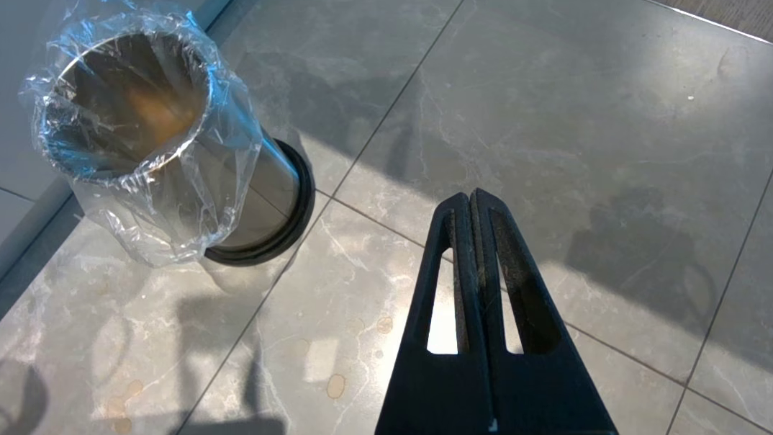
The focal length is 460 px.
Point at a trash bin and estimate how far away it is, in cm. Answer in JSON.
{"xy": [186, 181], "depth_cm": 50.0}
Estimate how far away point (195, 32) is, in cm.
52.5
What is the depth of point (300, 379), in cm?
68.2
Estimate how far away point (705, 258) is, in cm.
68.3
